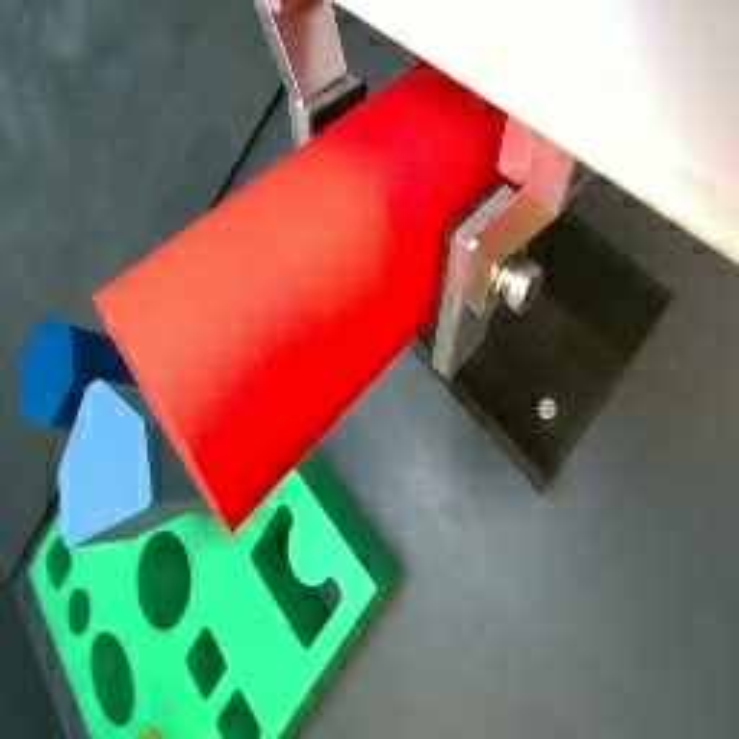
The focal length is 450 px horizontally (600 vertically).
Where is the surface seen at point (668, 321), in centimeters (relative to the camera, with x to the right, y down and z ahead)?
(18.5, -2.3, 26.9)

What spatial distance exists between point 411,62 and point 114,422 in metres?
0.294

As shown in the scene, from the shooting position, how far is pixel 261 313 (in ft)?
0.324

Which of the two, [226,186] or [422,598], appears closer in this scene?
[422,598]

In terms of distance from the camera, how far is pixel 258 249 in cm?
10.3

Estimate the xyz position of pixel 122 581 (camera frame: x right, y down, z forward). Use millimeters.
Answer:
(-183, 121, 345)

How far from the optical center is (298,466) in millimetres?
308

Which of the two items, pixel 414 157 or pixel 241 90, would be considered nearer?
pixel 414 157

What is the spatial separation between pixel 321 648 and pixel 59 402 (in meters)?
0.185

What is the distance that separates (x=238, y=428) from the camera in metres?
0.096

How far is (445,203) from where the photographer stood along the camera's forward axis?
0.126m

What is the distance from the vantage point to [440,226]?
0.410ft

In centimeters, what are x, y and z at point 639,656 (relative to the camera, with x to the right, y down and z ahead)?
(15.9, 12.1, 25.5)

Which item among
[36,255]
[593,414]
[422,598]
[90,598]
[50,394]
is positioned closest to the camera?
[50,394]

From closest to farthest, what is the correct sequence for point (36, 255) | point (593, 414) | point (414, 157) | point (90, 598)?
point (414, 157) → point (593, 414) → point (90, 598) → point (36, 255)

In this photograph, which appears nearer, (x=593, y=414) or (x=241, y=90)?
(x=593, y=414)

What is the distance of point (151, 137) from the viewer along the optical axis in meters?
0.383

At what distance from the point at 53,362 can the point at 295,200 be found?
0.701 ft

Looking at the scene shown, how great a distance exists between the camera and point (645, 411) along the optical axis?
268 millimetres

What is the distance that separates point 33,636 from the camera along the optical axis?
1.455 feet

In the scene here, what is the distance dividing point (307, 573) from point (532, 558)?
14.2 cm

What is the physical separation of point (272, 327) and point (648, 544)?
25.9cm

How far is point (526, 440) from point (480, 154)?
18.7cm
